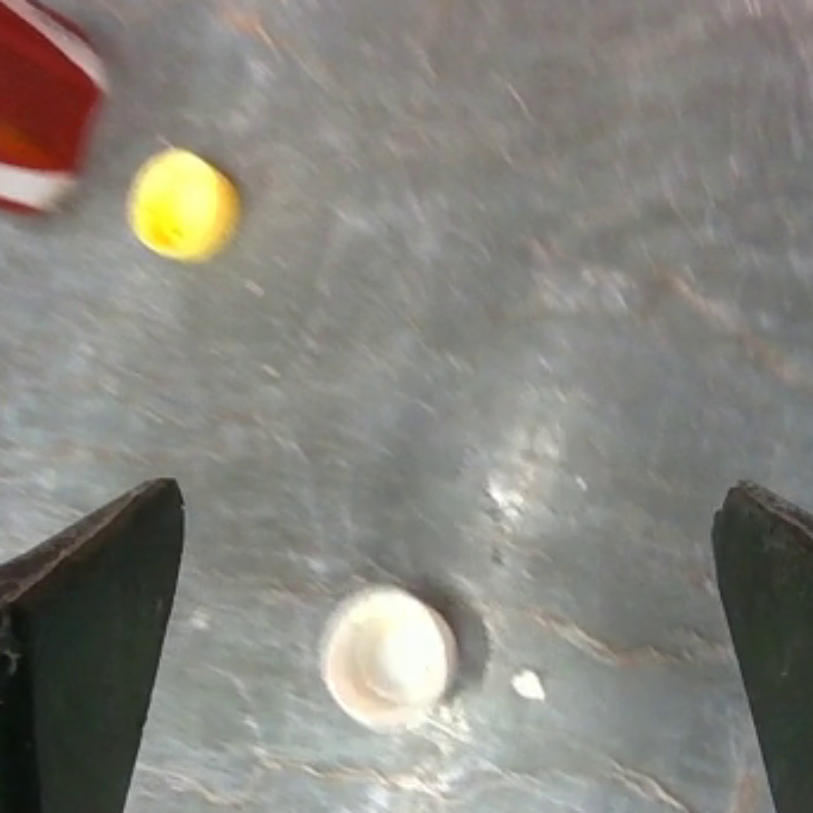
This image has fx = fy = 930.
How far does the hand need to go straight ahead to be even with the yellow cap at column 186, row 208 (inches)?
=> Estimated 5.5 in.
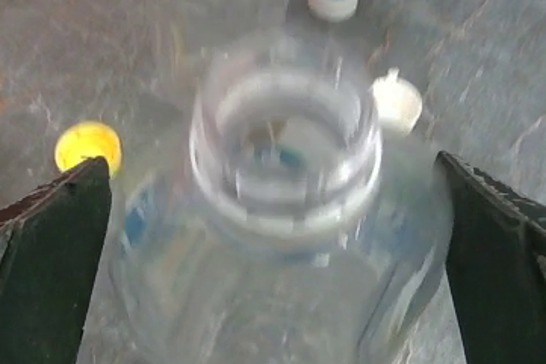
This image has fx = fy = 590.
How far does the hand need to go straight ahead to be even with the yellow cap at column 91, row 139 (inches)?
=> Estimated 3.6 in.
